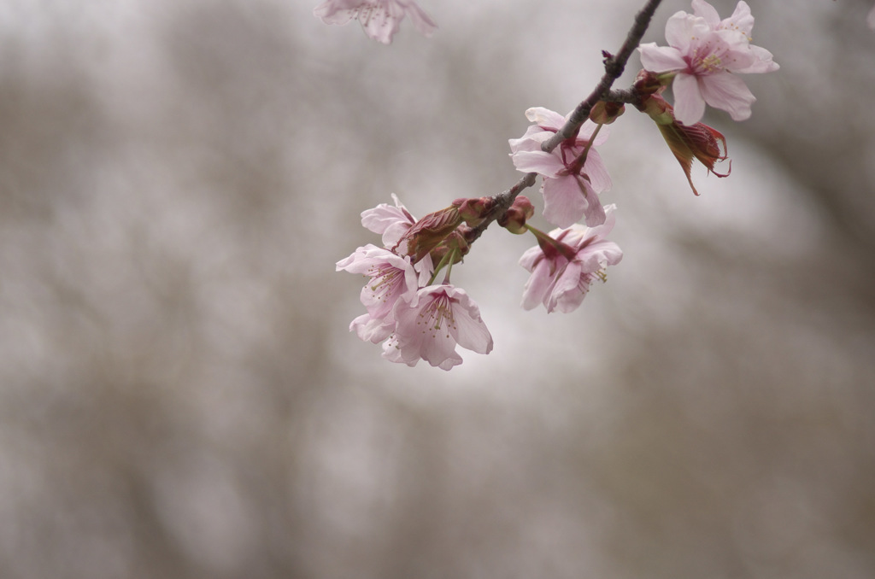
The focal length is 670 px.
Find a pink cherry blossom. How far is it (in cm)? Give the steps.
Location: (564, 168)
Edge pixels: (531, 108), (595, 225)
Size in pixels = sqrt((595 - 531)^2 + (225 - 108)^2) = 133 px
True size: about 3.7 cm
Distance = focal length * true size / size in pixels = 670 * 3.7 / 133 = 18.6 cm
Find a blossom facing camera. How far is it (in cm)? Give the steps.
Location: (437, 328)
Edge pixels: (384, 345), (480, 318)
Size in pixels = sqrt((480 - 384)^2 + (345 - 318)^2) = 100 px
True size: about 2.9 cm
Distance = focal length * true size / size in pixels = 670 * 2.9 / 100 = 19.4 cm
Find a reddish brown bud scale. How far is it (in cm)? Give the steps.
Location: (688, 139)
Edge pixels: (646, 100), (728, 175)
Size in pixels = sqrt((728 - 646)^2 + (175 - 100)^2) = 111 px
True size: about 3.0 cm
Distance = focal length * true size / size in pixels = 670 * 3.0 / 111 = 18.1 cm
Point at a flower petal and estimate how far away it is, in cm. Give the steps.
Location: (727, 95)
Edge pixels: (699, 81), (750, 106)
Size in pixels = sqrt((750 - 699)^2 + (106 - 81)^2) = 57 px
True size: about 1.4 cm
Distance = focal length * true size / size in pixels = 670 * 1.4 / 57 = 16.5 cm
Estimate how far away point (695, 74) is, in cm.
16.8
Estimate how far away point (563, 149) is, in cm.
19.0
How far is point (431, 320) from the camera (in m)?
0.196
